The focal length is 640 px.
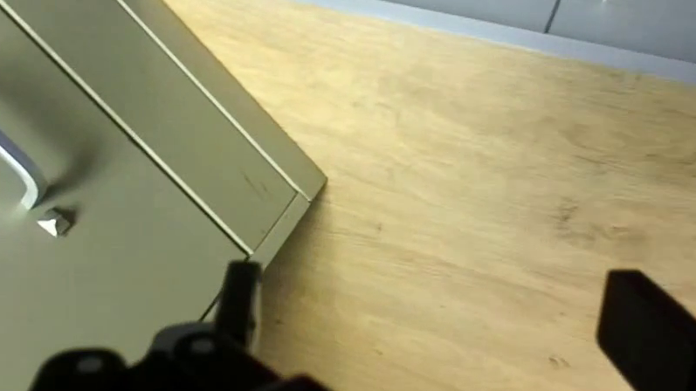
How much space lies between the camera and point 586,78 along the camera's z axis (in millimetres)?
455

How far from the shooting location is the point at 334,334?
0.70m

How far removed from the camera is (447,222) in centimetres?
56.2

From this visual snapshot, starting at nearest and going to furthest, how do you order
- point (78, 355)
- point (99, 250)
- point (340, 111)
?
point (78, 355)
point (99, 250)
point (340, 111)

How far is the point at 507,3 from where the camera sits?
0.61 metres

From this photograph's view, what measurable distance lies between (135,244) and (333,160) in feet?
0.67

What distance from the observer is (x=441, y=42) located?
47.9 cm

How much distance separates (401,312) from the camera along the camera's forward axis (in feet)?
2.10

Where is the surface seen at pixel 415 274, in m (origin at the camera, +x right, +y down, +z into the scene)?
(0.063, 0.075, 0.607)

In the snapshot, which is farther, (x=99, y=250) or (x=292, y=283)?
(x=292, y=283)

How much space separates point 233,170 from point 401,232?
0.543 ft

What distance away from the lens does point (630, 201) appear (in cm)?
49.1

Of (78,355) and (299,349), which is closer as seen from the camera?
(78,355)

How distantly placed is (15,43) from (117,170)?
0.11 m

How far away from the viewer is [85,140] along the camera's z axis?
1.448 feet

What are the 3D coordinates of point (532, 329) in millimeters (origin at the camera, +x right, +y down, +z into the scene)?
(166, 122, 590)

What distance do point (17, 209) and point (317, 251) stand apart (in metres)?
0.31

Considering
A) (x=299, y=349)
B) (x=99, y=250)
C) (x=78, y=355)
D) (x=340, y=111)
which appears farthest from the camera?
(x=299, y=349)

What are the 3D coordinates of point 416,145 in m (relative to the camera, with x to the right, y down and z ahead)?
(0.055, -0.040, 0.531)

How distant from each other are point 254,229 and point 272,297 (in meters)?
0.21

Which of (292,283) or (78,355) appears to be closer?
(78,355)

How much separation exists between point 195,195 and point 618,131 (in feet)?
1.01

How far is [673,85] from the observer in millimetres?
437
